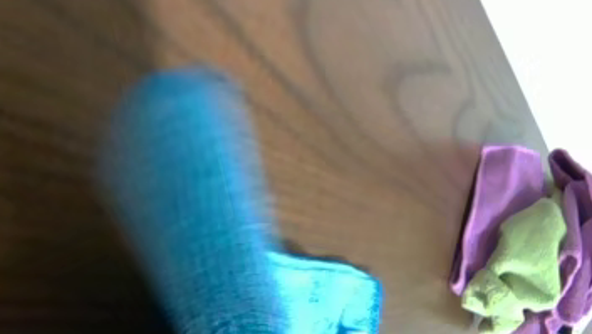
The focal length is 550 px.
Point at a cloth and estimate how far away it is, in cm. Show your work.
Location: (514, 286)
Endpoints: (463, 303), (561, 244)
Span in the image = √((561 - 463)² + (303 - 244)²) = 114 px
Physical span ≈ 9.0 cm
Depth = focal length × physical span / span in the image = 550 × 9.0 / 114 = 43.4 cm
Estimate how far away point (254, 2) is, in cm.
18.7
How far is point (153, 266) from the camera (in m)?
0.168
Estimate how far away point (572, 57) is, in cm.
53.5
